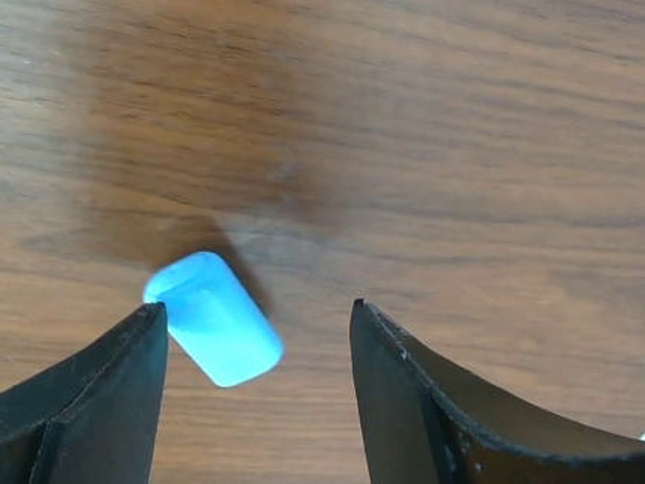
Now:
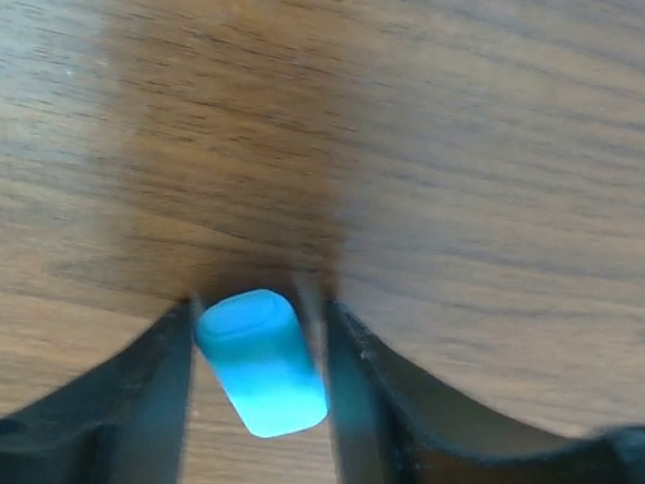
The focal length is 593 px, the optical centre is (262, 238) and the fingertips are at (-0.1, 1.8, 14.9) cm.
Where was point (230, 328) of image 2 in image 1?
[168, 287]
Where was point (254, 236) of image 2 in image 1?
[198, 201]
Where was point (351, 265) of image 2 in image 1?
[287, 224]
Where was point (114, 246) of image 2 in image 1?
[76, 219]
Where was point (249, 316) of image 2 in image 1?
[184, 274]
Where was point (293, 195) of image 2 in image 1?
[228, 162]
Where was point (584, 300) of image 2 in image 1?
[496, 245]
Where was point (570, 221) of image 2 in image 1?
[471, 171]
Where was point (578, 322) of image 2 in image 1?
[494, 267]
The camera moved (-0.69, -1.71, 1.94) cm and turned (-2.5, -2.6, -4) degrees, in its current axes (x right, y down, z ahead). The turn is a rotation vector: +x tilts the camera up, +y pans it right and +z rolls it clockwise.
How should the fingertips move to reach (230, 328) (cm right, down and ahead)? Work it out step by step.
In image 1: (168, 287)
Lens distortion: small
With the camera's turn undone = (168, 287) rotated by (2.5, 2.6, 4) degrees = (193, 255)
Disparity in y = 255 - 328 = -73 px
Pixels from centre = 255 - 238 = 17 px
Depth = (focal length × move down - pixels from centre × move ahead) / disparity = (593 × (-1.71) - 17 × 1.94) / (-73) = (-1014.03 - 32.98) / (-73) = -1047.01 / (-73) = 14.3 cm
Right of the camera = (x - centre x) × depth / focal length = (230 - 262) × 14.3 / 593 = -0.8 cm
Down from the camera = (y - centre y) × depth / focal length = (328 - 238) × 14.3 / 593 = 2.2 cm
From the fingertips = (right, down, depth) - fingertips = (-0.8, 2.2, 14.3) - (-0.1, 1.8, 14.9) = (-0.7, 0.4, -0.6) cm
If I closed now, would that point be between the fingertips? yes
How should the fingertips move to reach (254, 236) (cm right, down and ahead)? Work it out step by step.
In image 1: (198, 201)
Lens distortion: small
With the camera's turn undone = (198, 201) rotated by (2.5, 2.6, 4) degrees = (229, 172)
Disparity in y = 172 - 236 = -64 px
Pixels from centre = 172 - 238 = -66 px
Depth = (focal length × move down - pixels from centre × move ahead) / disparity = (593 × (-1.71) - (-66) × 1.94) / (-64) = (-1014.03 - (-128.04)) / (-64) = -885.99 / (-64) = 13.8 cm
Right of the camera = (x - centre x) × depth / focal length = (254 - 262) × 13.8 / 593 = -0.2 cm
Down from the camera = (y - centre y) × depth / focal length = (236 - 238) × 13.8 / 593 = 0.0 cm
From the fingertips = (right, down, depth) - fingertips = (-0.2, 0.0, 13.8) - (-0.1, 1.8, 14.9) = (-0.1, -1.8, -1.1) cm
If I closed now, would that point be between the fingertips? no
